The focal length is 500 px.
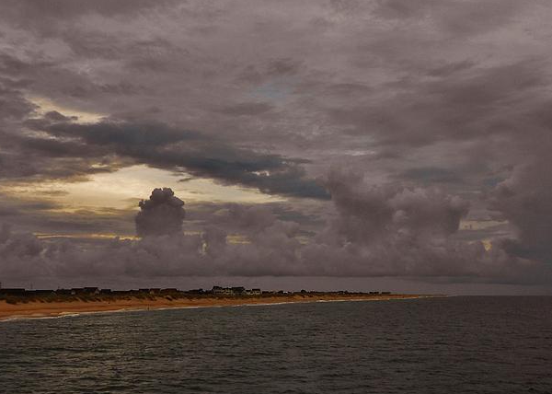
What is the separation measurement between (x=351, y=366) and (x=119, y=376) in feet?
75.5

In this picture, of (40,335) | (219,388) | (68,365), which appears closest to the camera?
(219,388)

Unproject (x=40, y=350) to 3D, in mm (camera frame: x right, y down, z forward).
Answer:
(-28206, 18409, 59332)

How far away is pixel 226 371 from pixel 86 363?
15.1 m

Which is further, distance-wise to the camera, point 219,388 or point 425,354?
point 425,354

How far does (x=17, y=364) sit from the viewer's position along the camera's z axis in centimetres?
4854

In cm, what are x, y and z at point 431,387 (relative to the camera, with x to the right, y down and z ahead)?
(1271, 1557, 4173)

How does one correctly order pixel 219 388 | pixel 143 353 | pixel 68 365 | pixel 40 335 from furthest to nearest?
pixel 40 335 → pixel 143 353 → pixel 68 365 → pixel 219 388

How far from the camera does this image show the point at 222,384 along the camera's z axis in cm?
4167

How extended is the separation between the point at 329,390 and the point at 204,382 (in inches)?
416

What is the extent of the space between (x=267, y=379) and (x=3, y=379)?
22.1m

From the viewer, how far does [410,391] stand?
40.0 meters

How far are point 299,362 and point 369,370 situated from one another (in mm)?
8102

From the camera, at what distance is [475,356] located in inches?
2391

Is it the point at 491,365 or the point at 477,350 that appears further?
the point at 477,350

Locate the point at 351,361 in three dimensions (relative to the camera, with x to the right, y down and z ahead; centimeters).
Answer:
(830, 1814, 5582)

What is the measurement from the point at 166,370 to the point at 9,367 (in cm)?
1459

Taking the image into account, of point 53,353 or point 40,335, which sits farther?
point 40,335

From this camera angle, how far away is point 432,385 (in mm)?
42557

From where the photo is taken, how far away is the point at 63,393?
121 feet

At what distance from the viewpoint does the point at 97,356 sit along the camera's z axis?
55646mm

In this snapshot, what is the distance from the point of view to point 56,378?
4251 cm

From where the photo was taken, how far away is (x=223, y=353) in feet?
198
